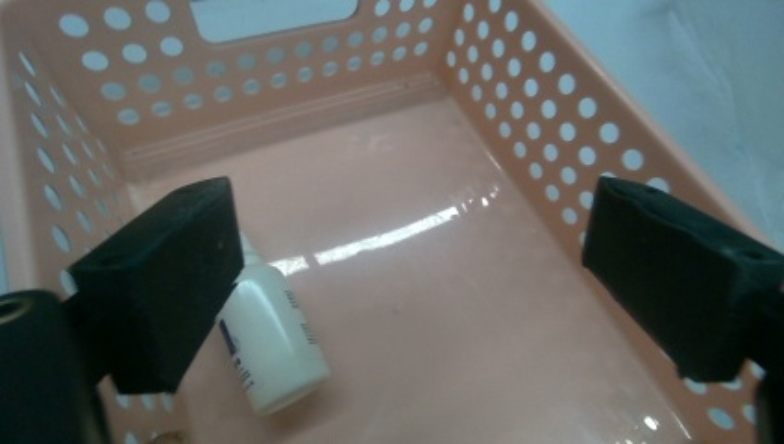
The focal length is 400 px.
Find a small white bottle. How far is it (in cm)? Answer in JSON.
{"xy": [278, 359], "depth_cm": 14.0}
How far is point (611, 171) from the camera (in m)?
0.174
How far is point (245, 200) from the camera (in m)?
0.202
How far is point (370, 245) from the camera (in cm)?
20.2
